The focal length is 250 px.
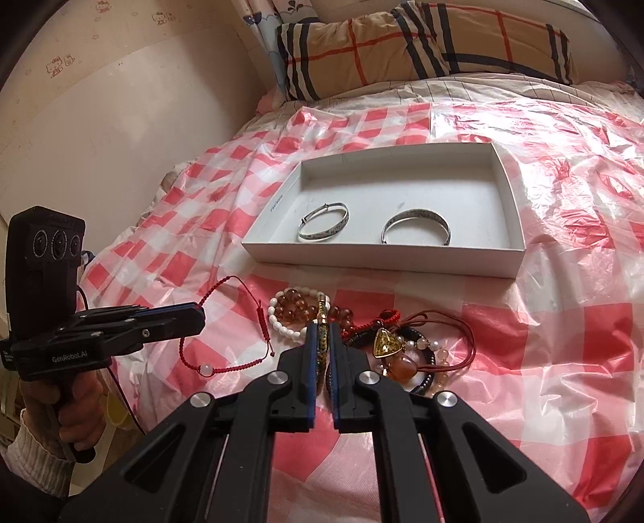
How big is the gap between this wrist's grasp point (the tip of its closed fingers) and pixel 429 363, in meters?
0.079

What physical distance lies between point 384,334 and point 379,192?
0.642 ft

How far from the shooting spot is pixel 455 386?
13.2cm

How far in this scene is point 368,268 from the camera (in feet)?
0.751

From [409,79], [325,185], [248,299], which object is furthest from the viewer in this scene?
[409,79]

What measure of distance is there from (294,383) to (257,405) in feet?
0.058

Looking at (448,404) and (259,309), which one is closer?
(448,404)

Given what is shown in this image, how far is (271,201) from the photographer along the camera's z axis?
0.322 m

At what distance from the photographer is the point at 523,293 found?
0.487ft

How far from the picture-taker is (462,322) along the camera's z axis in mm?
162

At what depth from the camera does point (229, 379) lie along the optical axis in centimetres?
17.9

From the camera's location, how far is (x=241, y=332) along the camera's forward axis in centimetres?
22.8

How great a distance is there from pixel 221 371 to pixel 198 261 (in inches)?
9.16

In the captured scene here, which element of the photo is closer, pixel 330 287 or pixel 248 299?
pixel 330 287

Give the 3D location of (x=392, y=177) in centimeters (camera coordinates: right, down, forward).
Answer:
(9.2, -12.4, 30.6)

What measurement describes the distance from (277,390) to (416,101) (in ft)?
2.440

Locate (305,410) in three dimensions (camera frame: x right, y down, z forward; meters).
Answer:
(-0.006, 0.043, 0.068)

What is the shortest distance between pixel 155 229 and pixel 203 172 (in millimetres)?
259

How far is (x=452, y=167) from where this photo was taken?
0.889ft

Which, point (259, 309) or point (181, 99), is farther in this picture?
point (181, 99)

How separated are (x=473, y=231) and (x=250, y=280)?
0.808 ft

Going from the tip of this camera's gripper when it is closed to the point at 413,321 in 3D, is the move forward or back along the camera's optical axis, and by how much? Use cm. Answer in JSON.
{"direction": "forward", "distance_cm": 4.8}

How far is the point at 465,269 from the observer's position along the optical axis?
0.179m

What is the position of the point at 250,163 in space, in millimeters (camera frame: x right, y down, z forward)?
(-160, -234, 495)

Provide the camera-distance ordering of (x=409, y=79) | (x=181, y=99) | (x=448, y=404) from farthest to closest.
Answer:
(x=181, y=99)
(x=409, y=79)
(x=448, y=404)

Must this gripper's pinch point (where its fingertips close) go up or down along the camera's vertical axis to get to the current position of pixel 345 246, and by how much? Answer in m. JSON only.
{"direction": "up", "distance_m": 0.057}

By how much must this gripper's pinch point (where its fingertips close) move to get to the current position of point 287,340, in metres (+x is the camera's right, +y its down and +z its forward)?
(-0.032, 0.026, 0.080)
